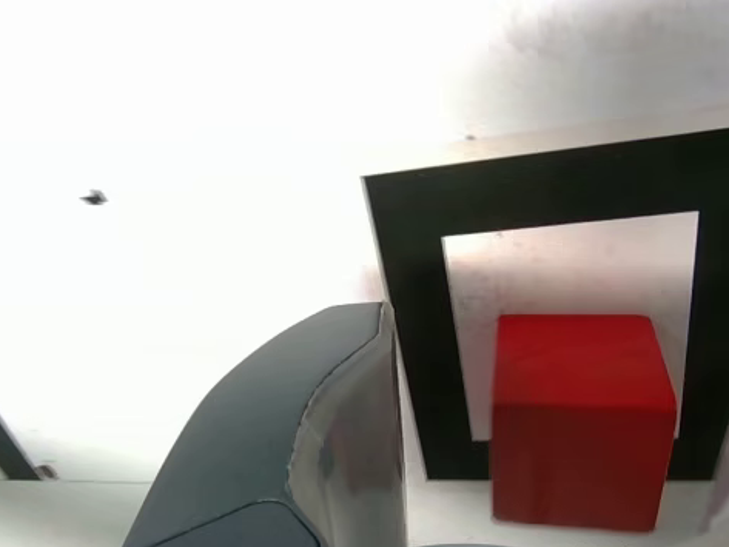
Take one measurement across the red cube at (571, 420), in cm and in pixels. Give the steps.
True size ≈ 3.9 cm
Edges: (492, 417), (673, 425)
Size in pixels = sqrt((673 - 492)^2 + (425 - 417)^2) = 181 px
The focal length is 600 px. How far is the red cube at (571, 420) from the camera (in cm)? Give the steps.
Distance = focal length * true size / size in pixels = 600 * 3.9 / 181 = 12.9 cm
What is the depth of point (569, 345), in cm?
15.0
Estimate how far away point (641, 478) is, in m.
0.138
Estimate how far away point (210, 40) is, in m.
0.142
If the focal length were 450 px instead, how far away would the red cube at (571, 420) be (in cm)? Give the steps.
Distance = focal length * true size / size in pixels = 450 * 3.9 / 181 = 9.7 cm
